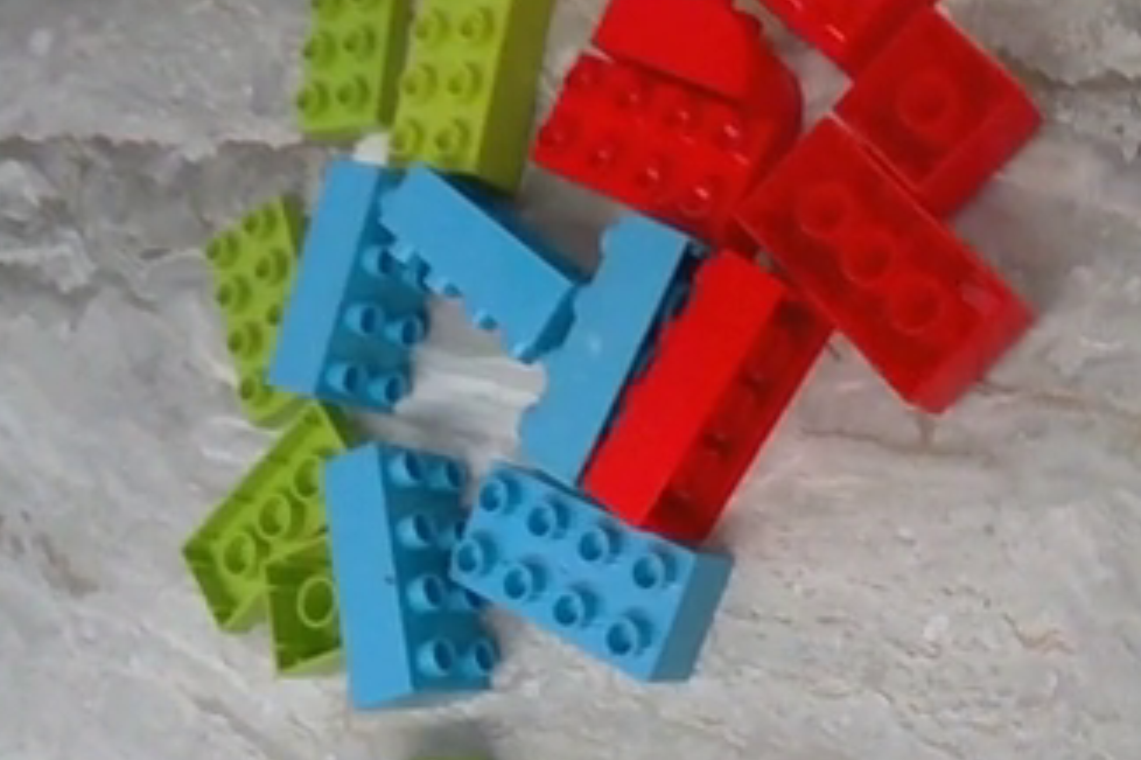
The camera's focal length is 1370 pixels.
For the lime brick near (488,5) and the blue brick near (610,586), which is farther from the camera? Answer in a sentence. The more distant is the lime brick.
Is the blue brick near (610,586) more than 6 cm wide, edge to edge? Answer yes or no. no
